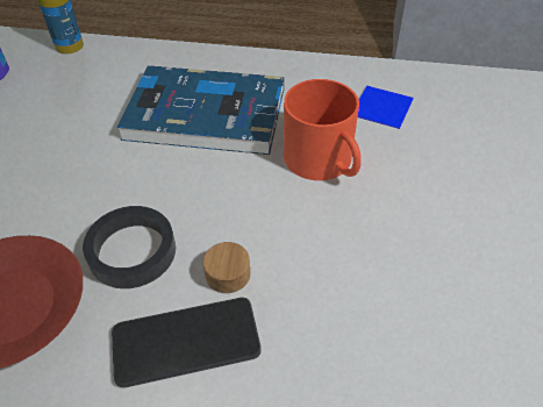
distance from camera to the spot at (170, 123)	73.9 cm.
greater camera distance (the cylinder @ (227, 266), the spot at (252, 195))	The spot at (252, 195).
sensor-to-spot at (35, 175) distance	71.3 cm.
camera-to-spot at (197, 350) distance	54.0 cm.
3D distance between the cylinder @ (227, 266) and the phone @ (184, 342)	8.9 cm.
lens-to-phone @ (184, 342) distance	54.6 cm.
